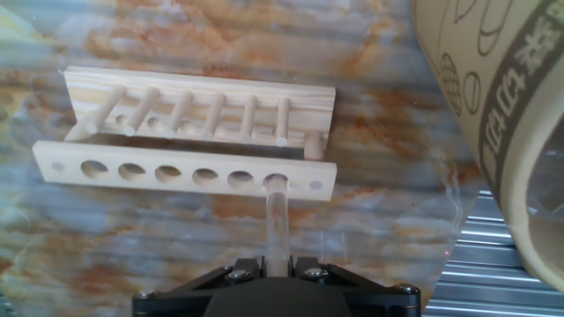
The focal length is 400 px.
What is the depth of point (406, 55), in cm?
34.1
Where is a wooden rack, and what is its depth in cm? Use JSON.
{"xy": [184, 172], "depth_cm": 31.8}
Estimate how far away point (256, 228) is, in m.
0.477
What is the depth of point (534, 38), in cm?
13.9
